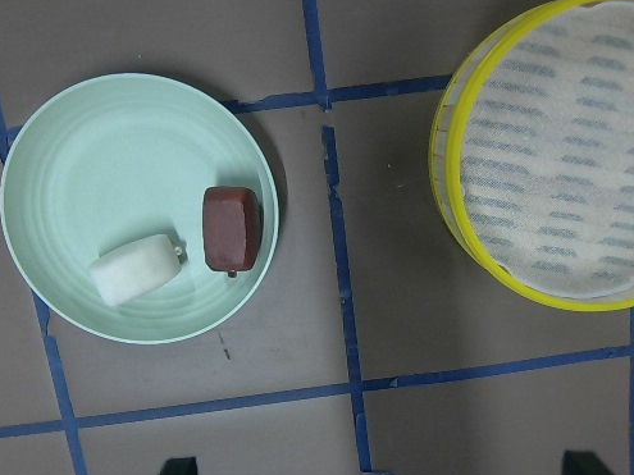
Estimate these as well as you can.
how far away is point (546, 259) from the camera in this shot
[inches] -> 18in.
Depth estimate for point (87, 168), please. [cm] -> 46cm.
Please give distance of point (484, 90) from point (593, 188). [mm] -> 112mm.
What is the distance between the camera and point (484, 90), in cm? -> 43cm.
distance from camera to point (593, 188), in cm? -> 44cm.
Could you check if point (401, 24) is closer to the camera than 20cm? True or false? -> False.
